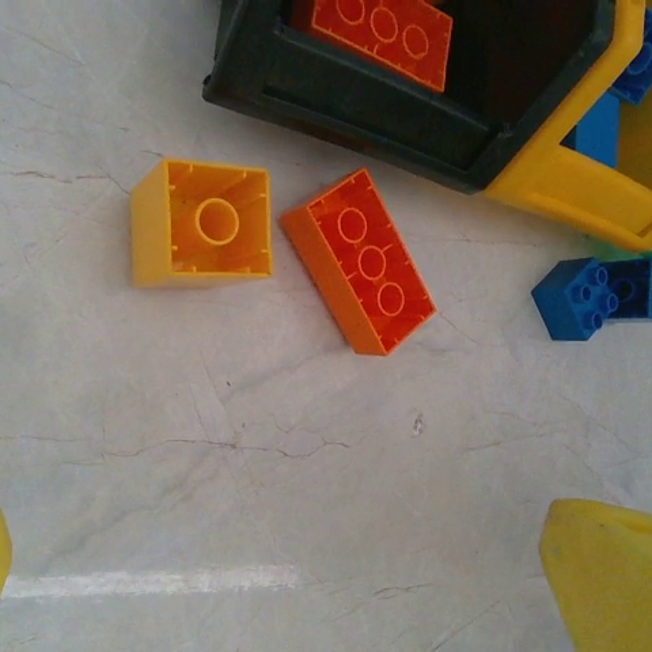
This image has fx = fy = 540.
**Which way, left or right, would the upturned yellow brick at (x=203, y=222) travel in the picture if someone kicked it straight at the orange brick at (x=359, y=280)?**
Right.

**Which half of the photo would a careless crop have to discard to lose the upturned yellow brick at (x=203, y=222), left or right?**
Left.

